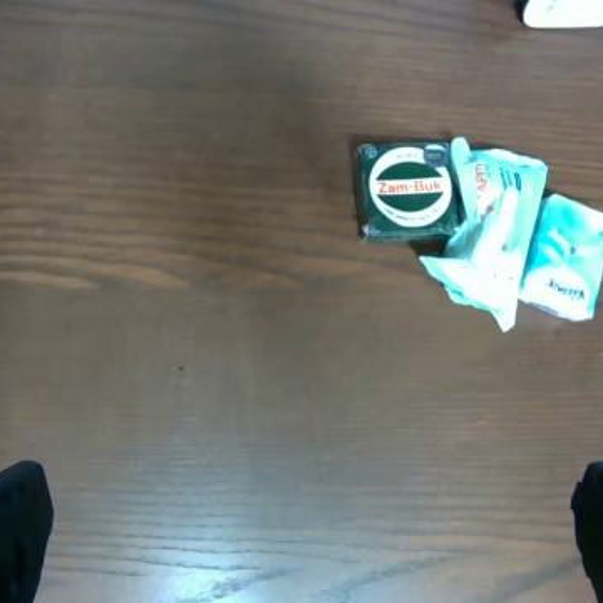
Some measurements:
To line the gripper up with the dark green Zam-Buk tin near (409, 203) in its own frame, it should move 68 mm right and 27 mm down.
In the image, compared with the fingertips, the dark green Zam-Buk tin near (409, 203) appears higher.
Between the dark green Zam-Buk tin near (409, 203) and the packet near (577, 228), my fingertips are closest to the dark green Zam-Buk tin.
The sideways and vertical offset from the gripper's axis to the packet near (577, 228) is 182 mm right and 43 mm down.
